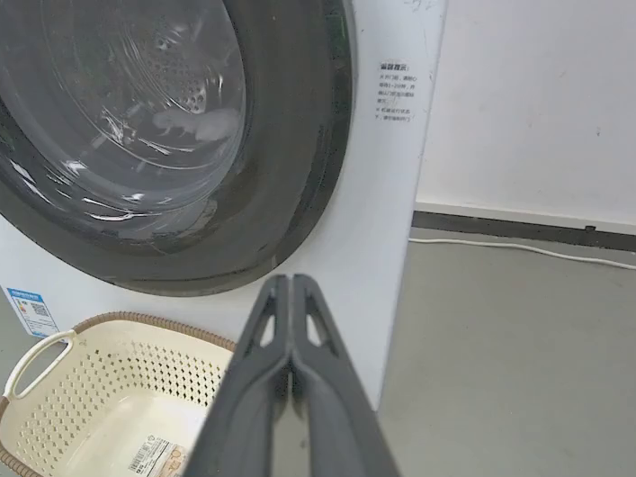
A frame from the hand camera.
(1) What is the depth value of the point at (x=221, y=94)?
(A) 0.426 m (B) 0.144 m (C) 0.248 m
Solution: (A)
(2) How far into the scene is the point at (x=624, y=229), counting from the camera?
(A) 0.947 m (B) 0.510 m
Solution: (A)
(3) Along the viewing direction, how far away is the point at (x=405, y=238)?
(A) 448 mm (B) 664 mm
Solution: (A)
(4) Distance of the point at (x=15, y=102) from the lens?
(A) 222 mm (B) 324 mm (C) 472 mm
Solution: (C)
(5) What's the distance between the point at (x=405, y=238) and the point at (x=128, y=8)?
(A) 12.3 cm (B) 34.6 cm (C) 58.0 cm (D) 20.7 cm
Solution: (B)
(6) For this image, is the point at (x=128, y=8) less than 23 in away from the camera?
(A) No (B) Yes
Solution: (B)
